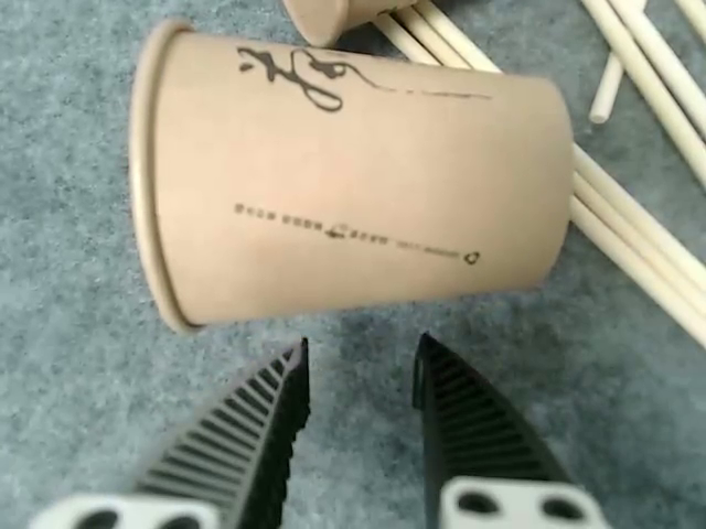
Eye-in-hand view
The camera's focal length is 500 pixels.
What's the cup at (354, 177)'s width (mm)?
52 mm
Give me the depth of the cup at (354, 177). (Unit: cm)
9.2 cm
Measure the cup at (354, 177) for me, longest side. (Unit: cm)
8.3 cm
